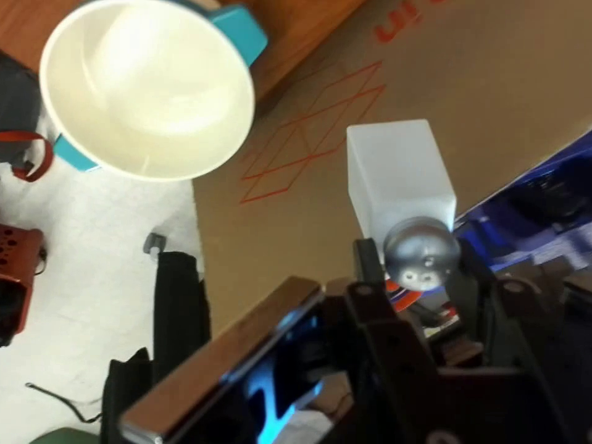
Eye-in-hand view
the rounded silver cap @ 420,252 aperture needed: 2.5 centimeters
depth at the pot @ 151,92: 33.7 centimeters
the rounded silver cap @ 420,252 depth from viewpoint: 14.8 centimeters
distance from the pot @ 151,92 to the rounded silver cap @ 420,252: 27.3 centimeters
